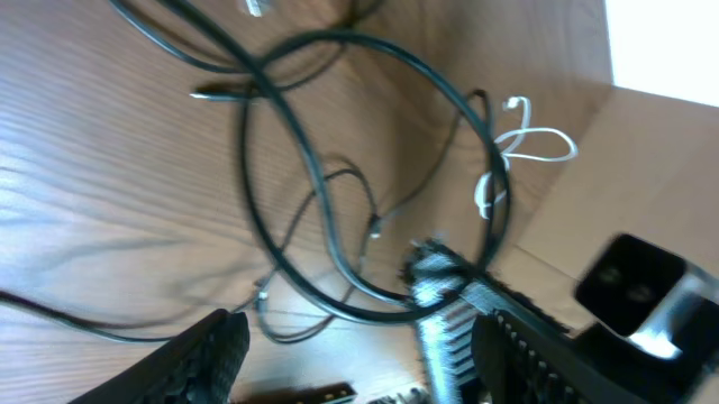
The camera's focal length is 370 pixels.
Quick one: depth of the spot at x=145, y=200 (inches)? 9.8
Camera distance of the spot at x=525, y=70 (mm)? 504
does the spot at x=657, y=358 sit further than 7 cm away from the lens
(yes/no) Yes
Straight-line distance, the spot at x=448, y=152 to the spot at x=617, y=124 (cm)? 53.0
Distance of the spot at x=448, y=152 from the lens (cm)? 47.1
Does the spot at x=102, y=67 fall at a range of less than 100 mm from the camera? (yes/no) No
